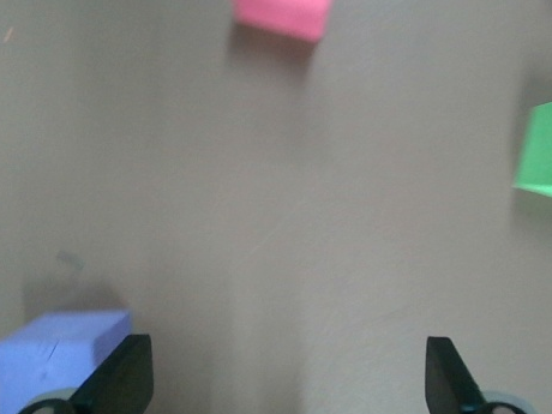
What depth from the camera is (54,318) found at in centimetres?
33.6

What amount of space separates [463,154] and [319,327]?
6.51 inches

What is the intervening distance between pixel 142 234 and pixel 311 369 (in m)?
0.156

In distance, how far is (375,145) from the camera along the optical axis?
33.3cm

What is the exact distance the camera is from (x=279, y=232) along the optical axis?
0.338 metres

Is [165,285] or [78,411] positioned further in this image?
[165,285]

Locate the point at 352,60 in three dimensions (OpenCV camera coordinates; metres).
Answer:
(0.055, -0.106, 0.329)

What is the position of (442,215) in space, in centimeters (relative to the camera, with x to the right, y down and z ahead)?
(12.3, 0.6, 33.4)

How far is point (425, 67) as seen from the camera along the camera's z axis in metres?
0.328

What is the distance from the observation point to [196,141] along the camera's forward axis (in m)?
0.336

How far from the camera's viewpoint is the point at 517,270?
0.335 m

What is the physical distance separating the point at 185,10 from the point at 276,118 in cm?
10.0

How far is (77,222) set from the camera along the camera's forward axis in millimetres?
341

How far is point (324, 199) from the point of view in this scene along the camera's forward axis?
0.336 meters

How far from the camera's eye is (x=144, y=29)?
33.1cm

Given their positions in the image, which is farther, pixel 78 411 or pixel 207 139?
pixel 207 139

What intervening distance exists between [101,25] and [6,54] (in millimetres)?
68

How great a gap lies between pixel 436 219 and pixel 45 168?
282 millimetres

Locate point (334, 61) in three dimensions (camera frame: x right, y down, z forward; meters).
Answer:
(0.042, -0.105, 0.329)

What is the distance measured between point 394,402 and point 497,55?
26.9 cm

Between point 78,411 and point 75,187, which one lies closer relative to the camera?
point 78,411
